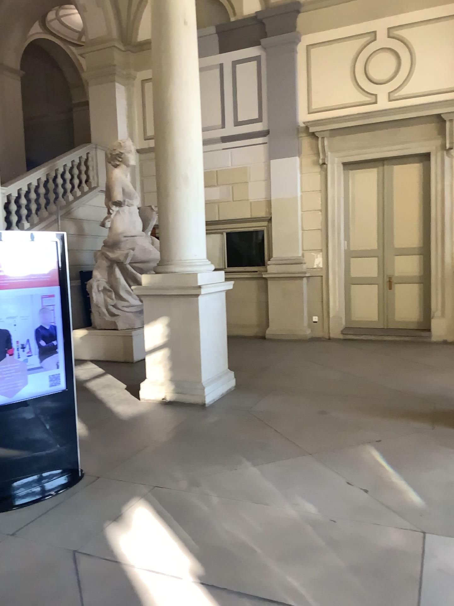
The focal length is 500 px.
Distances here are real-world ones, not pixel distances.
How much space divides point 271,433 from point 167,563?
2018 millimetres

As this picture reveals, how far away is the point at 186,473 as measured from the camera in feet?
12.1

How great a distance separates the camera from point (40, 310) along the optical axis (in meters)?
3.58

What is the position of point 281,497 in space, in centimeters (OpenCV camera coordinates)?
(36, 130, 326)

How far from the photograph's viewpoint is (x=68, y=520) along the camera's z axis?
306 centimetres

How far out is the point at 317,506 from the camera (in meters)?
3.12

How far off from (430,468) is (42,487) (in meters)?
2.72

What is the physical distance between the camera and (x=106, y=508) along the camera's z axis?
319 centimetres

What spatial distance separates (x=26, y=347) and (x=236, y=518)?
184cm

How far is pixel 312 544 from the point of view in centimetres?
272

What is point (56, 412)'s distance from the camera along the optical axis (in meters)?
3.59

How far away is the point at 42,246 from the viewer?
3.54 meters

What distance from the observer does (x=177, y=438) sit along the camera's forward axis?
14.5 ft

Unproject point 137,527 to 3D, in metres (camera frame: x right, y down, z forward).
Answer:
(-0.52, 1.36, 2.94)

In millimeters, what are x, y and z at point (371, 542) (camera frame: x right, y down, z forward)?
(788, 1331, 2721)
